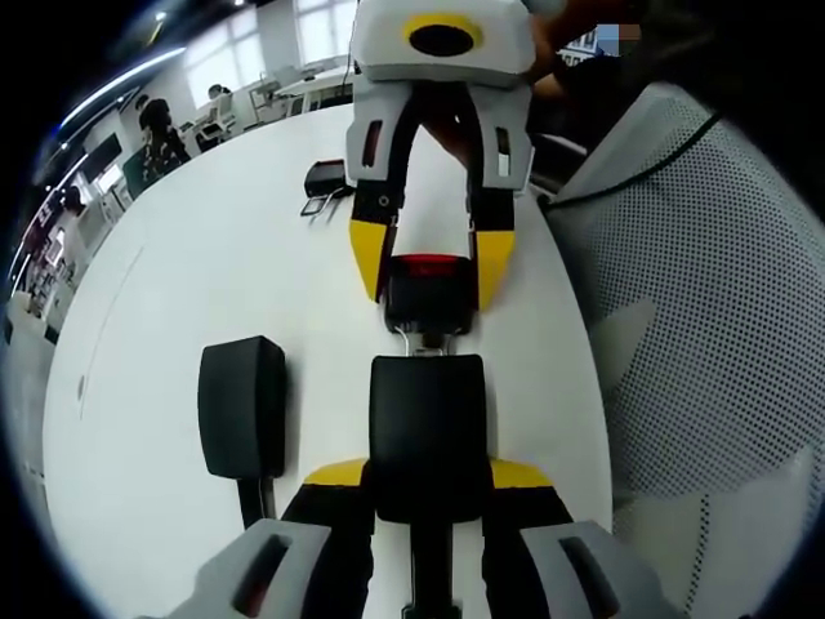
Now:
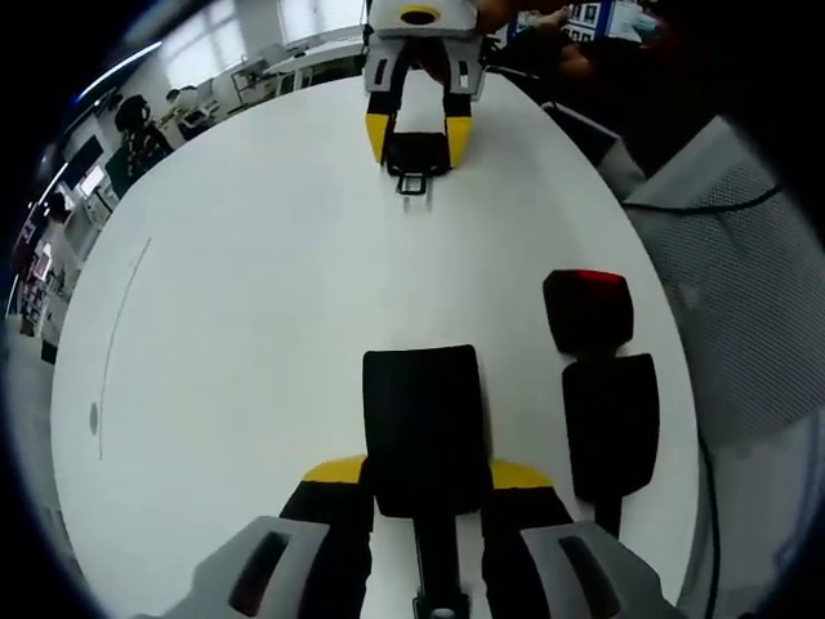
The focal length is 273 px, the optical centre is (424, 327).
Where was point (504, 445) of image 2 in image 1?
[317, 444]
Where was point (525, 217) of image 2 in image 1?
[407, 234]
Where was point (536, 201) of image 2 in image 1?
[428, 218]
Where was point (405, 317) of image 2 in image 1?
[270, 324]
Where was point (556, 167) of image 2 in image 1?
hidden
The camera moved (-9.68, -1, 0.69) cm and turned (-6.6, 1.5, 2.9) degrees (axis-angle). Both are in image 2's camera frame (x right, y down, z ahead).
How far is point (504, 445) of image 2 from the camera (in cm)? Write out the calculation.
In image 1: (317, 444)
Lens distortion: too large to triangulate
Depth ≈ 12.4 cm
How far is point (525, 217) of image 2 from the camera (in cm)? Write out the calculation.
In image 1: (407, 234)
Lens distortion: too large to triangulate
Depth ≈ 18.1 cm
